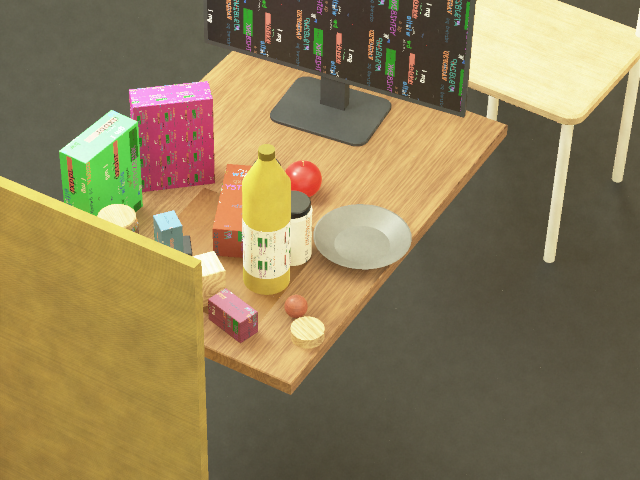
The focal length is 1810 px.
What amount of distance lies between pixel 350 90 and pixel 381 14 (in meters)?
0.298

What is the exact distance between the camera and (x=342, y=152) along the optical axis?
3688 mm

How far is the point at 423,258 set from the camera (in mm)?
4506

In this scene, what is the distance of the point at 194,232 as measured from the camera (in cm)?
349.5

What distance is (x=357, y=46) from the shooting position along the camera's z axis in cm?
364.2

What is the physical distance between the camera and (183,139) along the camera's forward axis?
3.516 m

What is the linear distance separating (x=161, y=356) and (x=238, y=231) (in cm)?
61.5

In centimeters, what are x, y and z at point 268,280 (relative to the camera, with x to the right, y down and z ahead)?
(-9.5, 7.5, 334.4)

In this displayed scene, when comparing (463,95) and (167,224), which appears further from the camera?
(463,95)

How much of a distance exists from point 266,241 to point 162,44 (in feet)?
6.559

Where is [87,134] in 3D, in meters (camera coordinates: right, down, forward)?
(-0.433, -0.197, 3.378)

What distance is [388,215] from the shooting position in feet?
11.523

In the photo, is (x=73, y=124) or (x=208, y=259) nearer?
(x=208, y=259)

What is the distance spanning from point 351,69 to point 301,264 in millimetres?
478

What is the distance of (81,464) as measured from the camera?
3.130 metres

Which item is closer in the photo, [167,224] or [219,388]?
[167,224]

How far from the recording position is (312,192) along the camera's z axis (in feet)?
11.644
